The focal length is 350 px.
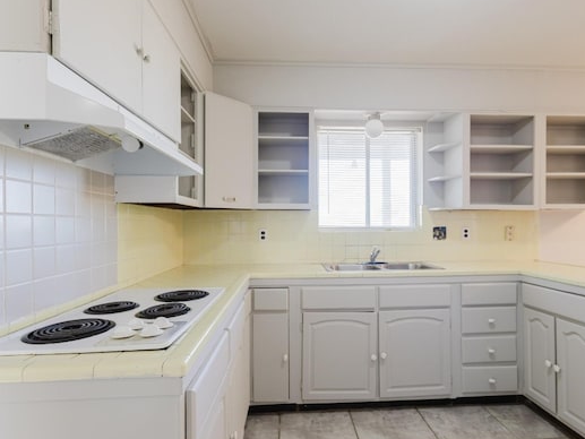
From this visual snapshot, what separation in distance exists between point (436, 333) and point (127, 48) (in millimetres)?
2261

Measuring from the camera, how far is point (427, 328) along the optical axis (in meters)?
2.27

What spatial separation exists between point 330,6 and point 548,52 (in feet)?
5.38

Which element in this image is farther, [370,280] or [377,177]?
[377,177]

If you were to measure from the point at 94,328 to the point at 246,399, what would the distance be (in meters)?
1.22

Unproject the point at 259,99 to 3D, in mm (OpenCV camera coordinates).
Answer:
(-235, -879, 2595)

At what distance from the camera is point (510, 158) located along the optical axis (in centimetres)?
284

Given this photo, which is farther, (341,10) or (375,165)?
(375,165)

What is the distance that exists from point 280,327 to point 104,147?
4.85 ft

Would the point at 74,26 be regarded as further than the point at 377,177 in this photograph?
No

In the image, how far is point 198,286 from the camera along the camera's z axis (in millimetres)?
1787

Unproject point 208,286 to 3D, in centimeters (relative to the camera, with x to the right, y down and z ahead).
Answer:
(-41, 33, 178)

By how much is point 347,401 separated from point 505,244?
1817 mm

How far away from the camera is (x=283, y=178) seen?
2.84 m

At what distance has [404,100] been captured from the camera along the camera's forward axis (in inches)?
103

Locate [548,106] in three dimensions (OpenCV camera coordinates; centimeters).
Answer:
(195, -86, 261)

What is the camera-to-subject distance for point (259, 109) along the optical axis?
258cm

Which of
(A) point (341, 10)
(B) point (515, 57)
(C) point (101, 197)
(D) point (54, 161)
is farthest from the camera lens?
(B) point (515, 57)

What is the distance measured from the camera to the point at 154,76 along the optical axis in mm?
1503

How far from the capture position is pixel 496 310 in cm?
229

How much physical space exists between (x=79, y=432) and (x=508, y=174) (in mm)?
2845

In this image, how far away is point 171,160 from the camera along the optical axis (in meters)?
1.44

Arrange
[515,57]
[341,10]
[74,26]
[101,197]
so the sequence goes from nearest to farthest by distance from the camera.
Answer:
1. [74,26]
2. [101,197]
3. [341,10]
4. [515,57]
